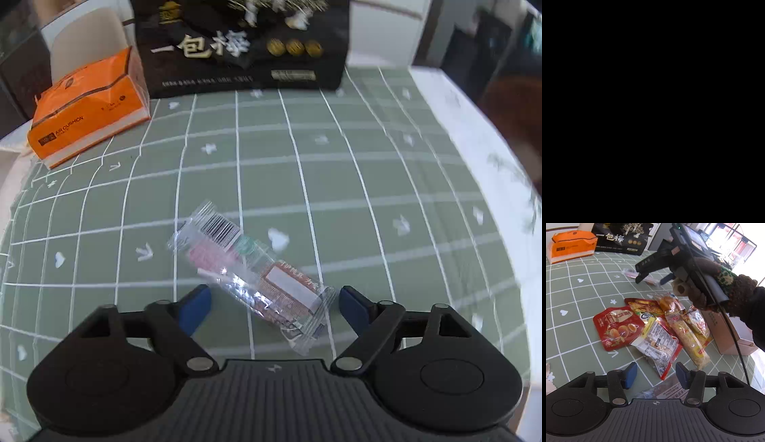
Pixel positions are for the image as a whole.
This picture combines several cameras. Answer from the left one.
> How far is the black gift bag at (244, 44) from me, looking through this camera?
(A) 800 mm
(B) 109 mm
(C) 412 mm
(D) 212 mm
(D)
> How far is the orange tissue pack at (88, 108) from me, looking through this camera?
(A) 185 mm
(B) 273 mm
(A)
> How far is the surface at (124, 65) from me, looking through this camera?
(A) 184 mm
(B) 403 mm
(A)
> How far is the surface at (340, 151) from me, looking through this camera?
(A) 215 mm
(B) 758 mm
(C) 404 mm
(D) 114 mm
(A)
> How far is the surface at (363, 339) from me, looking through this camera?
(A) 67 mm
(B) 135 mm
(A)
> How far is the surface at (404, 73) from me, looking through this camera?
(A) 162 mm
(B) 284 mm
(B)
